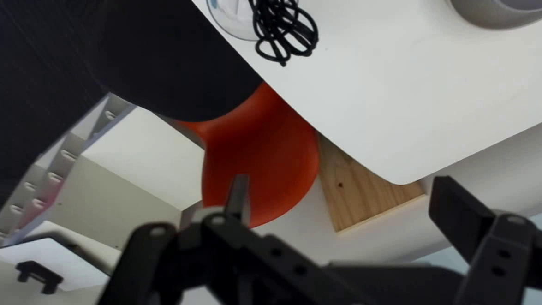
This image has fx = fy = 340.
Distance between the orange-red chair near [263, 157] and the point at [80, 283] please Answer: Looks like 0.799m.
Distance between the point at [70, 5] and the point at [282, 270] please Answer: Looks like 1.434m.
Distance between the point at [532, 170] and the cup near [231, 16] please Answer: Looks like 0.685m.
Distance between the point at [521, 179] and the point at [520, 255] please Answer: Looks like 0.772m.
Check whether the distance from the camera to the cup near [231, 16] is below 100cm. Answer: Yes.
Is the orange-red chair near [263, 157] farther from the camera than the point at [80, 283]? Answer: No.
